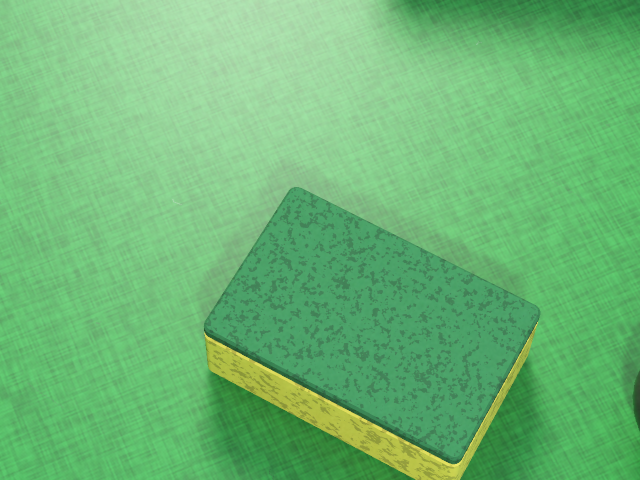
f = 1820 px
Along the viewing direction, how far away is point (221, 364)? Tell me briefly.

In this image, the depth of point (221, 364) is roughly 69.3 centimetres.

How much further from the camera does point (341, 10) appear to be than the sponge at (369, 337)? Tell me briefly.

In this image, point (341, 10) is behind the sponge at (369, 337) by roughly 11.2 centimetres.

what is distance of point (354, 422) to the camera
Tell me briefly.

Measured from the camera, point (354, 422) is 67.1 centimetres away.

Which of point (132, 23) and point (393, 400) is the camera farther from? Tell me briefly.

Of the two, point (132, 23) and point (393, 400), the farther is point (132, 23).

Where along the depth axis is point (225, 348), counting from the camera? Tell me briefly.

The distance between the lens and point (225, 348) is 67.7 centimetres.

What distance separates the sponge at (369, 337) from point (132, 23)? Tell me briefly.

The Euclidean distance from the sponge at (369, 337) to point (132, 23) measures 19.4 centimetres.

